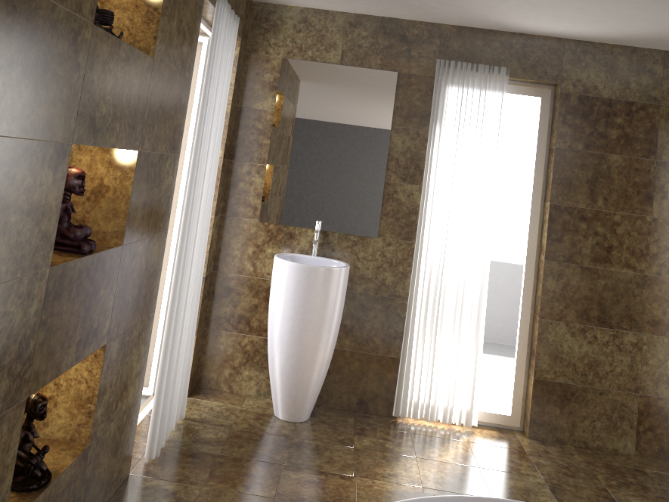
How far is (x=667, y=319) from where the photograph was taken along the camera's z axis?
4.26m

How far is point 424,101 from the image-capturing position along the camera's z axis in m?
4.15

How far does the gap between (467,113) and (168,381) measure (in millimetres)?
2353

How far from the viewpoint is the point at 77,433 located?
8.46 feet

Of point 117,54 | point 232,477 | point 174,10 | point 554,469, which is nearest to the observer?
point 117,54

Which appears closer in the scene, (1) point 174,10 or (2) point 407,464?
(1) point 174,10

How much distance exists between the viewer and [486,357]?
20.6 feet

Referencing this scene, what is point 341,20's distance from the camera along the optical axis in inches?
162

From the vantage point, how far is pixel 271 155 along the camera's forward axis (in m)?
4.21

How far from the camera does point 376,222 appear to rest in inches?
167

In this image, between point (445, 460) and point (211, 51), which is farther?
point (445, 460)

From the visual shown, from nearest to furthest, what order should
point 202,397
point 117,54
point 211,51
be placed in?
point 117,54 < point 211,51 < point 202,397

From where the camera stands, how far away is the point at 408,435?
13.6 ft

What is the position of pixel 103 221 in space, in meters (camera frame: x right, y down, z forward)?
(-0.87, -0.11, 2.49)

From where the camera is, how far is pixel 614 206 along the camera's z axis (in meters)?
4.19

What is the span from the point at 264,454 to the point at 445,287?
1445 mm

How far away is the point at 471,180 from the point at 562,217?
612 mm

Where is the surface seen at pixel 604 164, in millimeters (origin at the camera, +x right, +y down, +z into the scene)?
(1714, -542, 4159)

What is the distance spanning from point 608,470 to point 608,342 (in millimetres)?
703

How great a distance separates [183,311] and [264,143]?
4.22 ft

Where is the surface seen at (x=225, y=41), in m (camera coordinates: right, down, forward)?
(-0.59, -1.10, 3.35)

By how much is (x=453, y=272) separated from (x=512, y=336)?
9.66 feet

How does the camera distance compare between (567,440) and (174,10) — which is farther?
(567,440)
